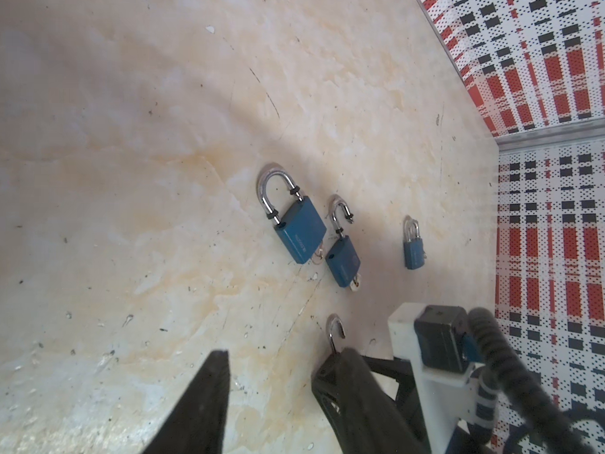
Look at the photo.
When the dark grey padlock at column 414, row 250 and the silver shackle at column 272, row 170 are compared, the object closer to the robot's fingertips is the silver shackle.
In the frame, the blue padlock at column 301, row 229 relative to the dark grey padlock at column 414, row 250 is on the left.
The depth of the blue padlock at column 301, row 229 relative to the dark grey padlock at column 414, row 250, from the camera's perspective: closer.
